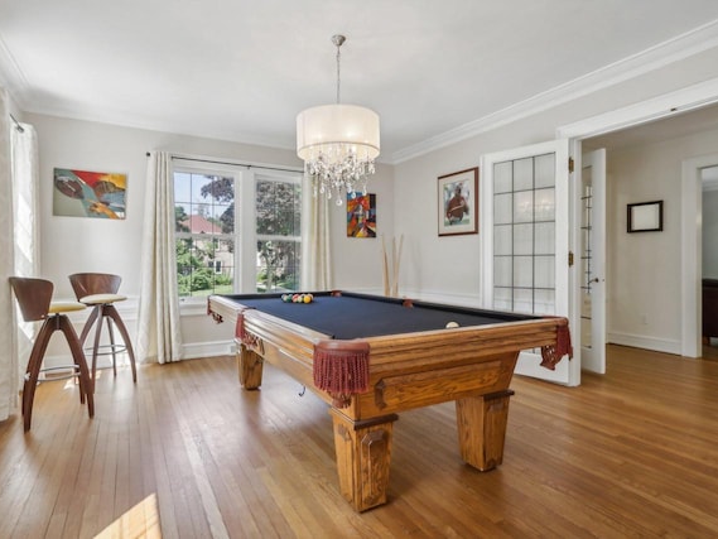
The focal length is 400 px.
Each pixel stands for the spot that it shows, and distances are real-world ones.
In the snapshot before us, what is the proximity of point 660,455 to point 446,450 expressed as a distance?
1.17 m

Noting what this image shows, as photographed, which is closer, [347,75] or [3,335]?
[3,335]

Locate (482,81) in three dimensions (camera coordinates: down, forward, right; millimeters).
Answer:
(-1601, 3483, 1048)

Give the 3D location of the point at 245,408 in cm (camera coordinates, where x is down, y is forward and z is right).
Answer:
(102, 293, -84)

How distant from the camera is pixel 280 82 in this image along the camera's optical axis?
3.37 m

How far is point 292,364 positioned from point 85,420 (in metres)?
1.67

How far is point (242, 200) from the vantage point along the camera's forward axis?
477cm

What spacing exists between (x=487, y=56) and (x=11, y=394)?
4153mm

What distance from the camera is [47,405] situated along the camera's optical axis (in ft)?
9.62

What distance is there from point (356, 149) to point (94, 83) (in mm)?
2470

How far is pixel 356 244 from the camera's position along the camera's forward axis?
5.57 metres

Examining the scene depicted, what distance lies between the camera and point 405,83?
3.46m

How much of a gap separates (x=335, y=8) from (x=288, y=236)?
3070 mm

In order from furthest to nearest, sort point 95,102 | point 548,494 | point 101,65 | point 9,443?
point 95,102
point 101,65
point 9,443
point 548,494

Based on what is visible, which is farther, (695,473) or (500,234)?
(500,234)

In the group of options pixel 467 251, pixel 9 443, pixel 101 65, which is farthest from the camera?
pixel 467 251

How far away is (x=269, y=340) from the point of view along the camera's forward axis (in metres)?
1.98

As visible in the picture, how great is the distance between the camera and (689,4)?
2486 mm

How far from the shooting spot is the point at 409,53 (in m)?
2.95

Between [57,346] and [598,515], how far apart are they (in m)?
4.50

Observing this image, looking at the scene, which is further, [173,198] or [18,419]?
[173,198]

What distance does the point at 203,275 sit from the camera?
4.66 metres

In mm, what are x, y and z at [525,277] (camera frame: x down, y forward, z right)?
(74, 3992, 1613)
